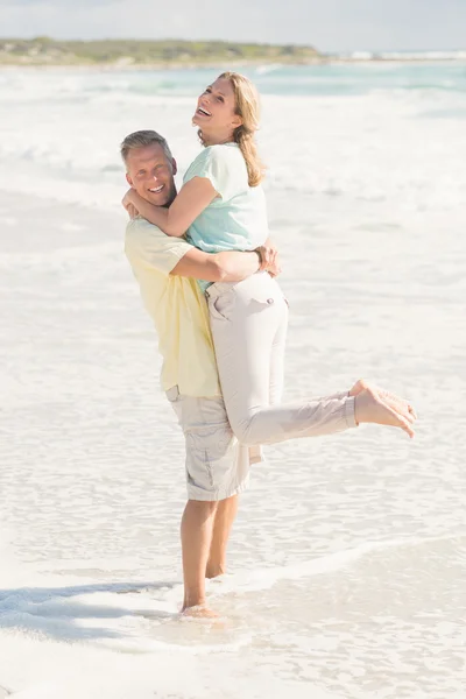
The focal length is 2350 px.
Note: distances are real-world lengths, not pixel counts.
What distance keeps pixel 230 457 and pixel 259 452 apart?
0.39 m

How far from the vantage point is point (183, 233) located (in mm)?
6535

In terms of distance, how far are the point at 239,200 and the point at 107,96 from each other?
72.4 m

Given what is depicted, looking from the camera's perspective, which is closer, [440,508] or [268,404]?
[268,404]

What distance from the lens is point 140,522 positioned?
8266mm

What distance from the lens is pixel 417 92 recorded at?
65.1 meters

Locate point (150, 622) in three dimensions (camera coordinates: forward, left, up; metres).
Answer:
(6.66, 0.23, -0.77)

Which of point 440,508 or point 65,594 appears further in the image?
point 440,508

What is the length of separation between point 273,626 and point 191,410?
65 centimetres

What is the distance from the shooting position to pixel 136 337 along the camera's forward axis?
43.9ft

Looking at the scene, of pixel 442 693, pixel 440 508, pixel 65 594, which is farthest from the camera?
pixel 440 508

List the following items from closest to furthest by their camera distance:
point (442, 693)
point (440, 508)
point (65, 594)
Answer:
point (442, 693) < point (65, 594) < point (440, 508)

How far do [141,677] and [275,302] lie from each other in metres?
1.25

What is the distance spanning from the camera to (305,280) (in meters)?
16.4

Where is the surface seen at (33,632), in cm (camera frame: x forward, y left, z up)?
(644, 55, -77)

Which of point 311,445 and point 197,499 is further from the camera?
point 311,445

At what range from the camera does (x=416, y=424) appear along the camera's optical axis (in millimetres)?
10211

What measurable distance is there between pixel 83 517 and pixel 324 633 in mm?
2023

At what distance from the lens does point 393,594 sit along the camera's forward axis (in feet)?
23.0

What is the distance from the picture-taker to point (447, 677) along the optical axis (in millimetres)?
5980

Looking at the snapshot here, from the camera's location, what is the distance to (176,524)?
824 centimetres

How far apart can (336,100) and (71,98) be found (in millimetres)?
14239

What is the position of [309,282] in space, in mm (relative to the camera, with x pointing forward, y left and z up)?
(16219, -527, 462)
